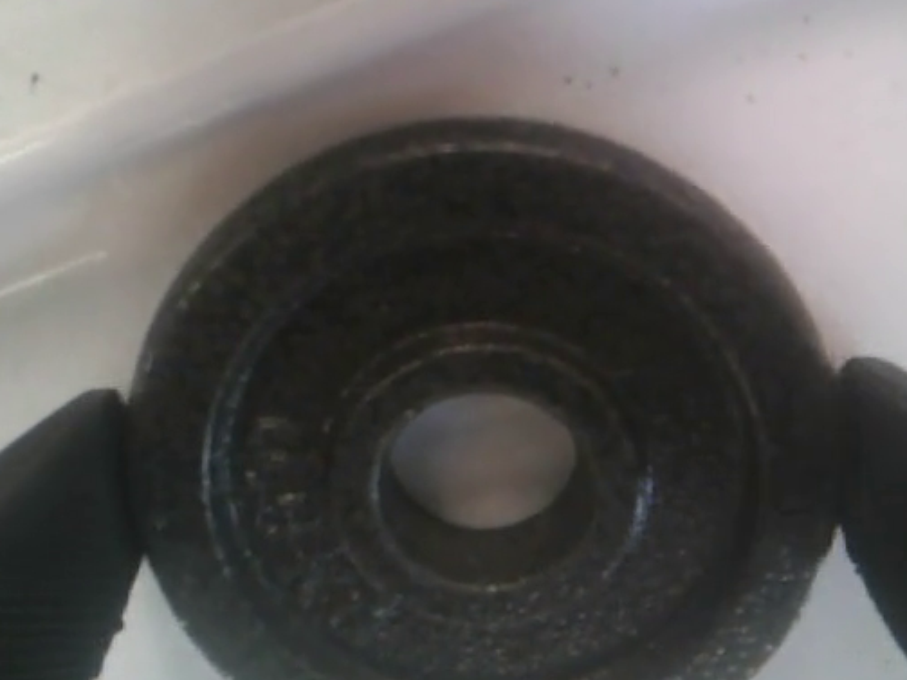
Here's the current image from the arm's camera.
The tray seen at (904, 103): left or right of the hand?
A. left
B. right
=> B. right
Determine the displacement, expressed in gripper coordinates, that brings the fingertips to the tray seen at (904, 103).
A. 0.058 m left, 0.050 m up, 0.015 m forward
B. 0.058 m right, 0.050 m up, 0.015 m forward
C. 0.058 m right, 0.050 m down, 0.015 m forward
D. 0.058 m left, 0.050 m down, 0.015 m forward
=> B. 0.058 m right, 0.050 m up, 0.015 m forward
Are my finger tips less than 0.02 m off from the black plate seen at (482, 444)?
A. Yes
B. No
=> A. Yes
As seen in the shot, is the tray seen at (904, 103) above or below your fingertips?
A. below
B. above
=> B. above
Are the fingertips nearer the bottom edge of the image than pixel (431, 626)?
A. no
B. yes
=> A. no
